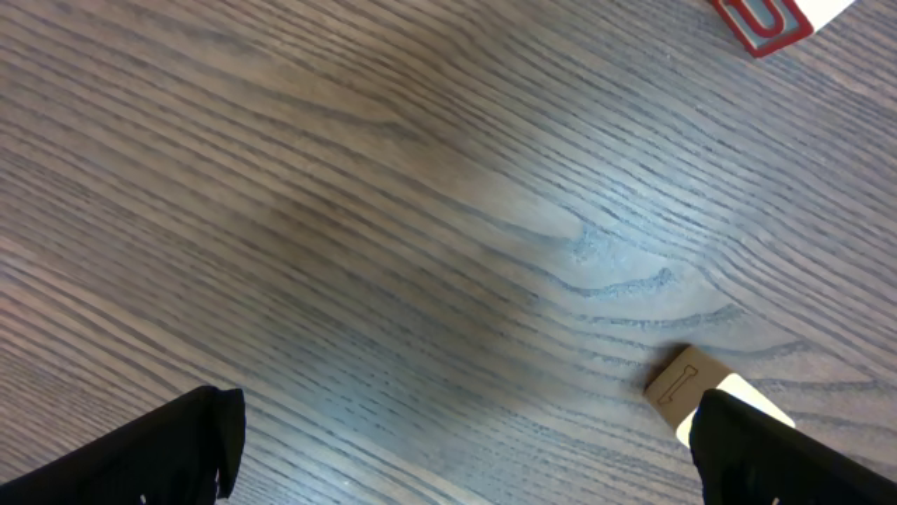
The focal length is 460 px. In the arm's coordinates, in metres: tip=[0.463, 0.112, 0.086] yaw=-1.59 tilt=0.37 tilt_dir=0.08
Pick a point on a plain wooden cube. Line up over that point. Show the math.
Plain wooden cube: at (690, 379)
Going straight down, the gripper lands at: (456, 320)
Error right in the image ≈ 0.085 m
Error up in the image ≈ -0.017 m
Image right, in the arm's axes = (cos(yaw), sin(yaw)) = (cos(-1.59), sin(-1.59)) = (-0.019, -1.000)
Image up, in the arm's axes = (-sin(yaw), cos(yaw)) = (1.000, -0.019)
Move = error right · image right + error up · image up = 0.085 · (-0.019, -1.000) + (-0.017) · (1.000, -0.019) = (-0.019, -0.085) m
Target = tip + move = (0.463, 0.112) + (-0.019, -0.085) = (0.444, 0.027) m
Length of the move = √((-0.019)² + (-0.085)²) = 0.087 m
Lined up to begin with (within 0.02 m)? 0.087 ≥ 0.02, so no
